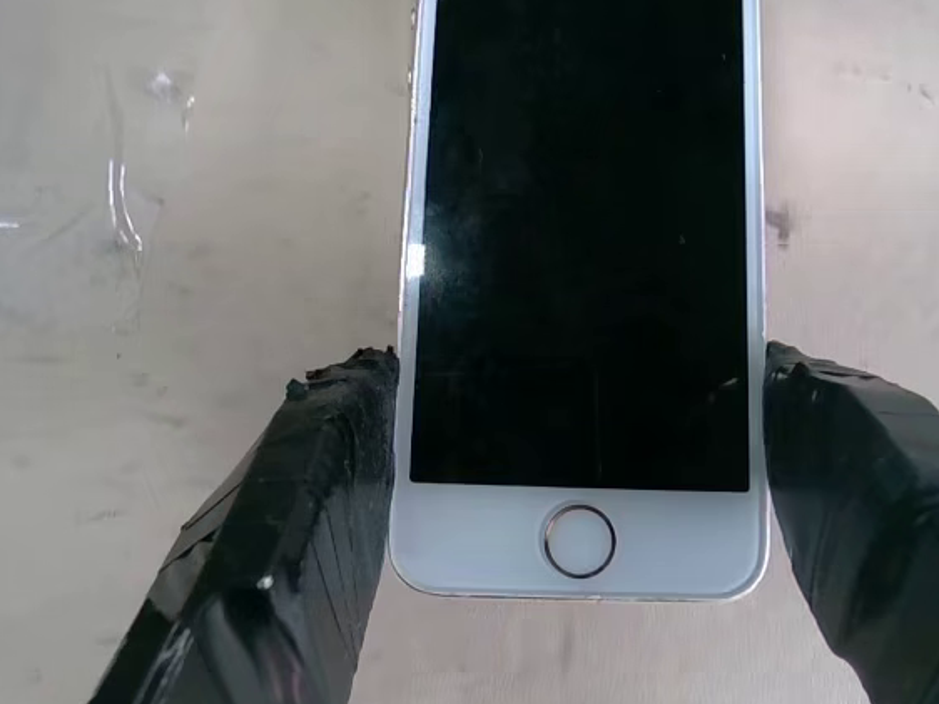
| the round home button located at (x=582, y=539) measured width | 1.1 centimeters |
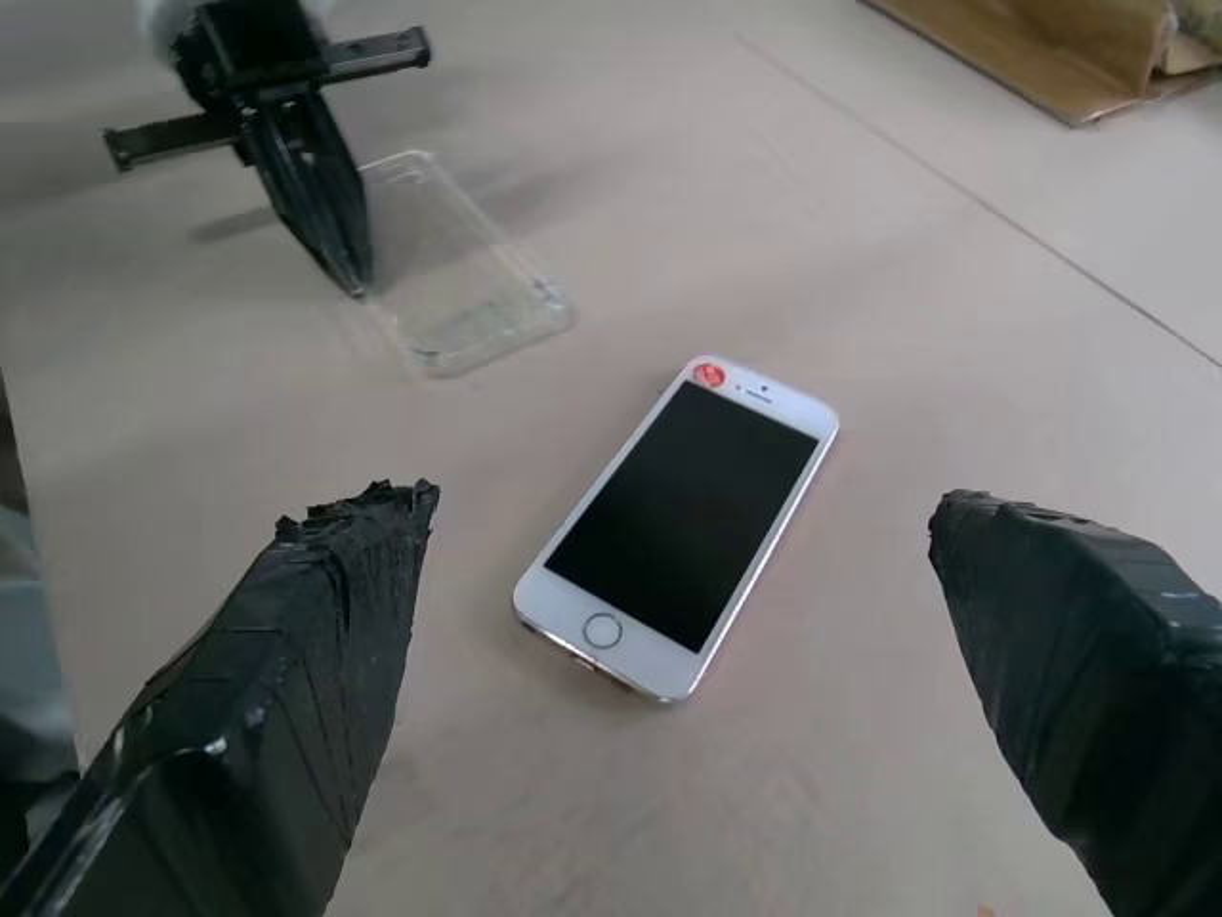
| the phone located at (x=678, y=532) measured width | 5.6 centimeters |
